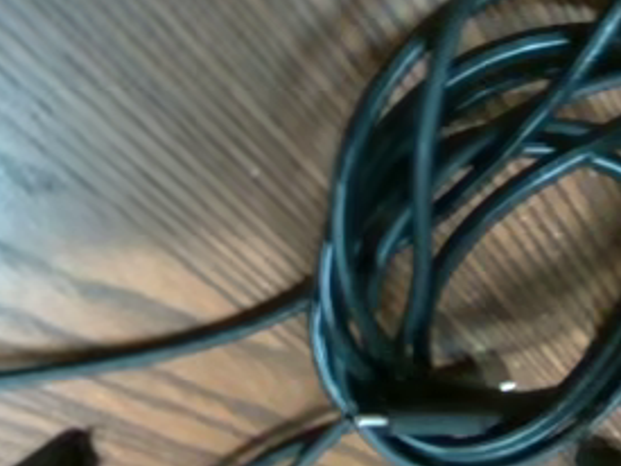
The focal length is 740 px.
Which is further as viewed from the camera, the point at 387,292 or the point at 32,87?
the point at 387,292

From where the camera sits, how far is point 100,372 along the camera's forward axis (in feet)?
0.588

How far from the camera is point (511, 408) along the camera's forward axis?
6.86 inches

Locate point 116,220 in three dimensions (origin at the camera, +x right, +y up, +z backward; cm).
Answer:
(-4.0, 0.3, -15.5)

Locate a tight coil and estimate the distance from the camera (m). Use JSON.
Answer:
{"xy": [353, 254], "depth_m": 0.153}

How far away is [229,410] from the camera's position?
0.196 metres

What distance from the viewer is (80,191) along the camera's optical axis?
0.490 feet

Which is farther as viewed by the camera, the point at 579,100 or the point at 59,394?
the point at 59,394

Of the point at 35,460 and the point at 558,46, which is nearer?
the point at 35,460

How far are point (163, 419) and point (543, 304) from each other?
104mm

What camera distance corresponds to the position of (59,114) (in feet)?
0.455

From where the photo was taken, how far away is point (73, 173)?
0.481 ft

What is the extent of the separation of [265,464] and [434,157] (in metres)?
0.111

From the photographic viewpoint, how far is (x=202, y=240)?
0.162m

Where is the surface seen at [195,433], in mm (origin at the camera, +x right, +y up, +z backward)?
(-30, -53, -199)

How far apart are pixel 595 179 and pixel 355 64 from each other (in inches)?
2.67

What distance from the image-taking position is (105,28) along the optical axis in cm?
13.0

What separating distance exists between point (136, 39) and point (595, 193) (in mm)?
111
